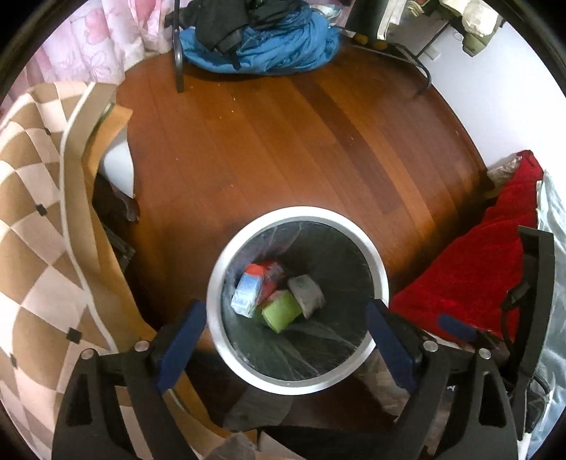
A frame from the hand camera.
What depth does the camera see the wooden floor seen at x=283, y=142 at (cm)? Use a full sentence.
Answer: The distance from the camera to the wooden floor seen at x=283, y=142 is 59.9 cm.
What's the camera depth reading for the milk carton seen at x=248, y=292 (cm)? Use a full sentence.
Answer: The estimated depth of the milk carton seen at x=248, y=292 from the camera is 38.4 cm.
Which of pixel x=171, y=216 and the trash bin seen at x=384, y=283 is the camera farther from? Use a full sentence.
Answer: Between pixel x=171, y=216 and the trash bin seen at x=384, y=283, the one lying at greater depth is pixel x=171, y=216.
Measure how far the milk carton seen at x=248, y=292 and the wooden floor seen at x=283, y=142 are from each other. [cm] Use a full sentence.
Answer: The milk carton seen at x=248, y=292 and the wooden floor seen at x=283, y=142 are 44.7 cm apart.
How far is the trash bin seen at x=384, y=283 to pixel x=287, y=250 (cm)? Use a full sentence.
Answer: As the crow flies, the trash bin seen at x=384, y=283 to pixel x=287, y=250 is 19.6 cm.
